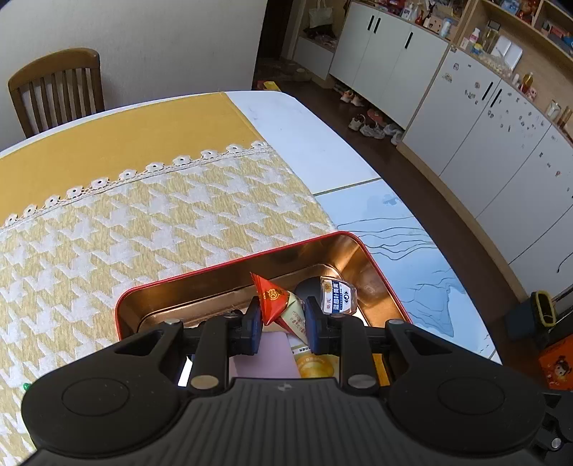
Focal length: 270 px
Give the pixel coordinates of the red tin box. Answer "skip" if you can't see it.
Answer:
x=229, y=264
